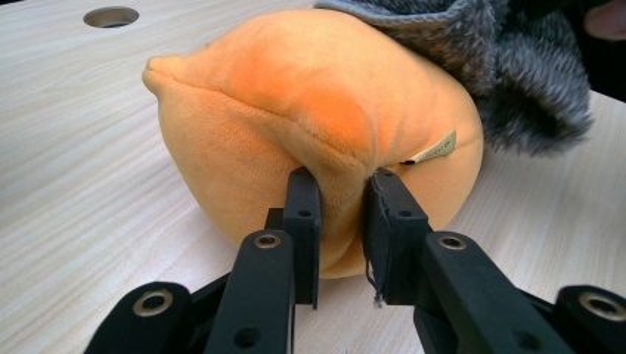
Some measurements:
<question>By what amount is the spot at pixel x=68, y=239 deeper than the small tag @ x=436, y=149, in cm?</question>
<answer>4.4 centimeters</answer>
<question>By what amount is the spot at pixel x=443, y=74 deeper than the orange plush toy @ x=309, y=124, in cm?</question>
<answer>5.3 centimeters</answer>
<question>By what amount is the spot at pixel x=225, y=16 deeper than the spot at pixel x=329, y=105, in cm?</question>
<answer>25.1 centimeters</answer>
<question>By what amount is the spot at pixel x=24, y=121 deeper than the spot at pixel x=98, y=216, in cm?</question>
<answer>4.0 centimeters</answer>
<question>Looking at this photo, what's the depth of the spot at pixel x=443, y=267, in cm?</question>
<answer>6.3 centimeters</answer>
<question>What is the Euclidean distance between the spot at pixel x=98, y=216 and the small tag @ x=436, y=149, in cm?</question>
<answer>17.2 centimeters</answer>
<question>Distance from the orange plush toy @ x=309, y=124 to the spot at pixel x=443, y=267, in cm?</question>
<answer>4.9 centimeters</answer>
